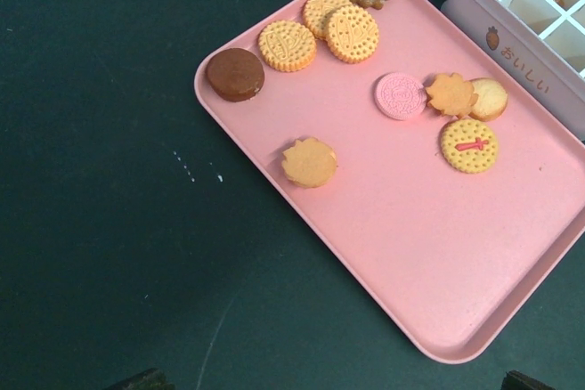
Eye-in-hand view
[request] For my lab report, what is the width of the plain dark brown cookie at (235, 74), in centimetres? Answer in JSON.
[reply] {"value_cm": 4.3}
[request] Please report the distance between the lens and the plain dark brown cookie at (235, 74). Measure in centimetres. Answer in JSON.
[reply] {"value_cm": 30.6}
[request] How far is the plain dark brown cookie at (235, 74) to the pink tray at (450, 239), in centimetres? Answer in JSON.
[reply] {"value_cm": 21.2}
